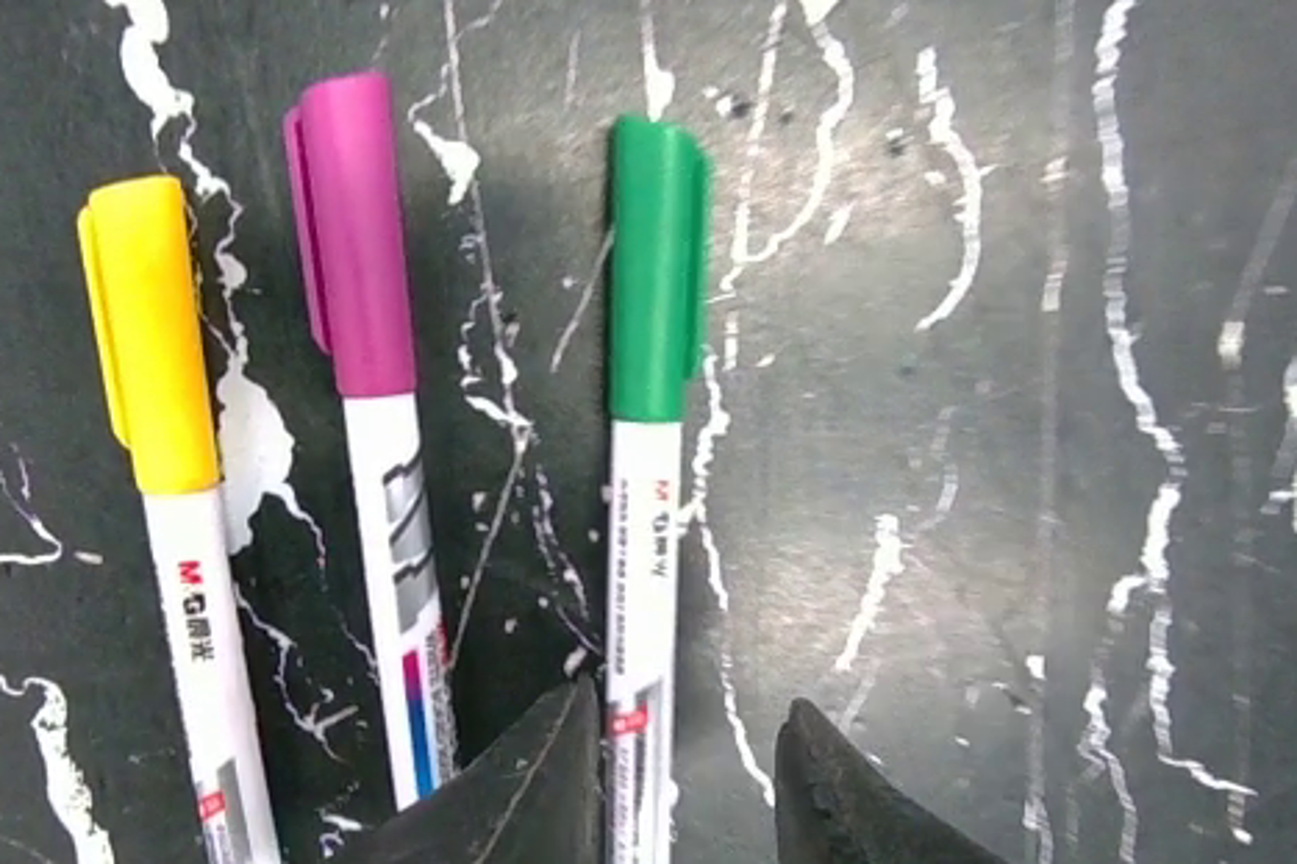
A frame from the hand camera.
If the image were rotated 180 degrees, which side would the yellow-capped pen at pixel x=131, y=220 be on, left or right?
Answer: right
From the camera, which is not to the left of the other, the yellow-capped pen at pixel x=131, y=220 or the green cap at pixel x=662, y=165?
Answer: the green cap
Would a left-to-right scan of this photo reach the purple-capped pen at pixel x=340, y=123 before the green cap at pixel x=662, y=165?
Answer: yes
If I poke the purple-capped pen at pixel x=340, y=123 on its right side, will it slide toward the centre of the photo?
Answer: no
